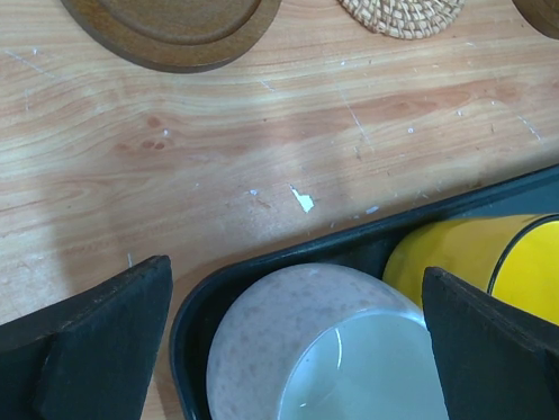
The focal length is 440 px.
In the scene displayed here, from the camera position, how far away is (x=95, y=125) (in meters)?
0.200

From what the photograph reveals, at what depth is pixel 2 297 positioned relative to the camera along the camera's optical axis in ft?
0.613

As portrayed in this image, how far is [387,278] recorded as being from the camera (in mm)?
240

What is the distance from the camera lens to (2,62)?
18.9 cm

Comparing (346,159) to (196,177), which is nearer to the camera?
(196,177)

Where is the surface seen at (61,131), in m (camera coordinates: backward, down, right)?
(-0.196, -0.034, -0.096)

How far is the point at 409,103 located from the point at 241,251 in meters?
0.133

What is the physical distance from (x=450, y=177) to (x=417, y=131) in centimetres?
3.6

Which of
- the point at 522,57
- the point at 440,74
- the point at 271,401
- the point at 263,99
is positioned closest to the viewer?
the point at 271,401

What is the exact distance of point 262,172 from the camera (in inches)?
8.93

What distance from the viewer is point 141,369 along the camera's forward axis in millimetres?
124

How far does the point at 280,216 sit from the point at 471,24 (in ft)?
0.588

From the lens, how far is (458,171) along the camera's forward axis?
10.61 inches

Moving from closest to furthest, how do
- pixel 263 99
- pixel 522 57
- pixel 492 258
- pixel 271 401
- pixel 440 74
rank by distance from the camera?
pixel 271 401, pixel 492 258, pixel 263 99, pixel 440 74, pixel 522 57

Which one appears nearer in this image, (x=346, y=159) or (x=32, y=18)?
(x=32, y=18)

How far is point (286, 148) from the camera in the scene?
231 mm

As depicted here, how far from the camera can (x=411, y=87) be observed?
0.259 meters

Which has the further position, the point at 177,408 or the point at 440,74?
the point at 440,74

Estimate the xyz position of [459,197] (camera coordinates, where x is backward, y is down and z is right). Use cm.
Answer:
(-23.9, -0.7, 9.9)

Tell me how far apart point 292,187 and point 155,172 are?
0.069m

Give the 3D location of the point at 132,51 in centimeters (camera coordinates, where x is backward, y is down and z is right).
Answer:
(-19.7, -7.0, -6.5)

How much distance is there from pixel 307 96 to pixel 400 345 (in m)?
0.134

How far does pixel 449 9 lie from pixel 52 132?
0.758ft
